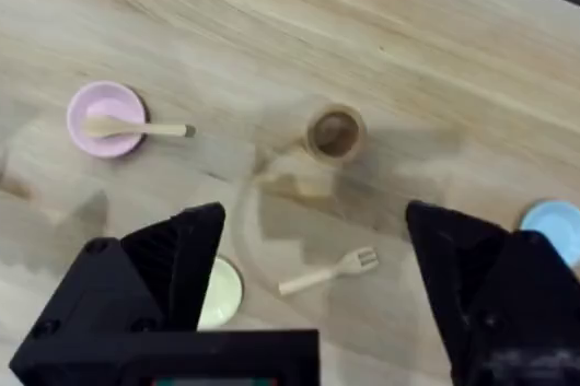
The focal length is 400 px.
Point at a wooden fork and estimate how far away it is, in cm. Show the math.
Location: (329, 275)
Edge pixels: (278, 288), (376, 255)
Size in pixels = √((376 − 278)² + (288 − 255)²) = 103 px
Physical size ≈ 11.4 cm
Depth = focal length × physical size ÷ size in pixels = 400 × 11.4 ÷ 103 = 44.3 cm
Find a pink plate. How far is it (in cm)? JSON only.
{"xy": [104, 106], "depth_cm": 42.0}
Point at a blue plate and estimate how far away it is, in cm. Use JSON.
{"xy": [555, 229], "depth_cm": 44.8}
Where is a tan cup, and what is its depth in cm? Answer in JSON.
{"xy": [335, 132], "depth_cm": 39.9}
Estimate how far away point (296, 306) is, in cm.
44.1
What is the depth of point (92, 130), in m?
0.417
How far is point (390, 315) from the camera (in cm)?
44.7
